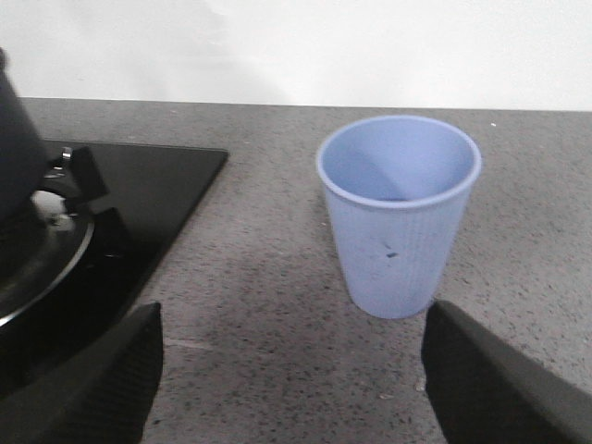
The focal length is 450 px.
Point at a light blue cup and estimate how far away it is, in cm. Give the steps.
Pixel: (400, 175)
Opposite edges: (387, 115), (431, 296)
Apparent span = sqrt((431 - 387)^2 + (296 - 115)^2) = 186 px
Actual span: about 11.3 cm
Depth = focal length * actual span / apparent span = 450 * 11.3 / 186 = 27.3 cm
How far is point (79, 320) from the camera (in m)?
0.309
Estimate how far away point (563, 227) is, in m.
0.332
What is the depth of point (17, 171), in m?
0.304
